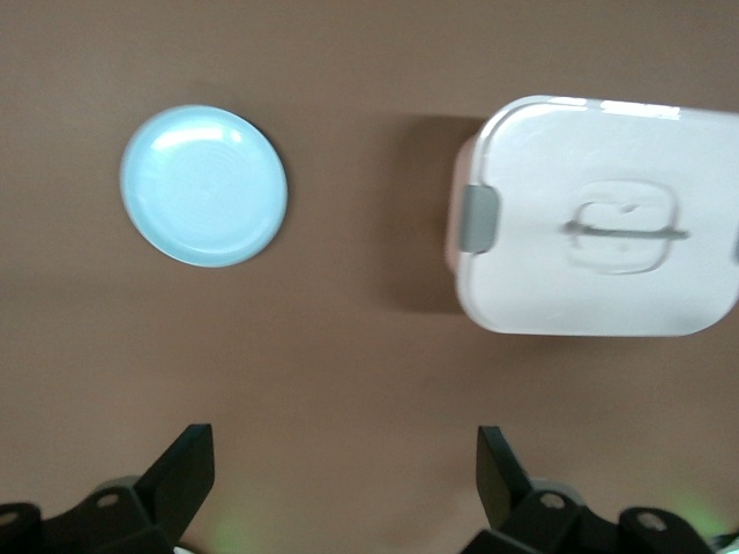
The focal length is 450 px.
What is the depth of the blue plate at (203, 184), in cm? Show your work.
Actual size ≈ 19.0 cm
Edges: (127, 148), (279, 224)
Size in the image = sqrt((279 - 127)^2 + (224 - 148)^2) = 170 px
Depth = focal length * actual size / size in the image = 450 * 19.0 / 170 = 50.3 cm
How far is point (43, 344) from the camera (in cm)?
56.5
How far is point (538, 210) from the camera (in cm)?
44.1
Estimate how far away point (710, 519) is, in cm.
79.3
